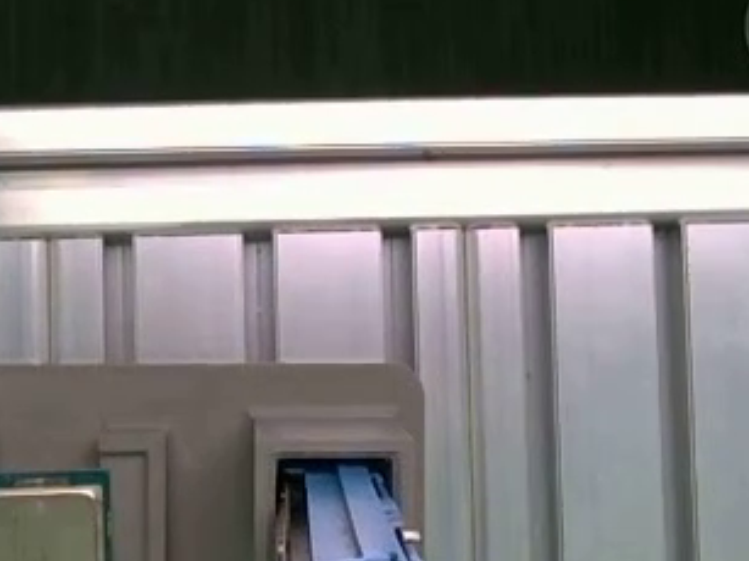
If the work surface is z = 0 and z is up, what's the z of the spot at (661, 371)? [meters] 0.000
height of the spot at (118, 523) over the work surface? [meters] 0.016
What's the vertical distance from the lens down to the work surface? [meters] 0.276
